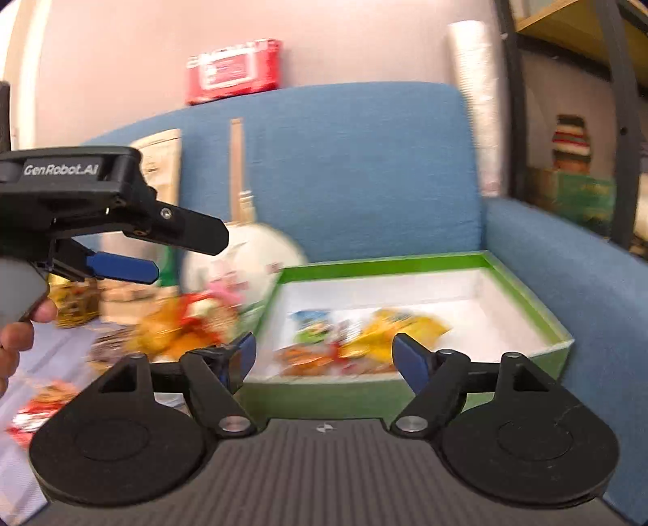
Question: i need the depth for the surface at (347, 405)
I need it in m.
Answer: That's 0.205 meters.

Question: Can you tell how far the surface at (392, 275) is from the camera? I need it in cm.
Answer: Its depth is about 38.4 centimeters.

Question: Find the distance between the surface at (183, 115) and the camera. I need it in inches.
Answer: Somewhere near 16.6 inches.

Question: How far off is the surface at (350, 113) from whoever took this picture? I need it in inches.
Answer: Roughly 15.5 inches from the viewpoint.

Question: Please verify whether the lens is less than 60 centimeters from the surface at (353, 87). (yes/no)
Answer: Yes

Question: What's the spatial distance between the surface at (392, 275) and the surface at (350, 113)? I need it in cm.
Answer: They're about 23.8 centimeters apart.

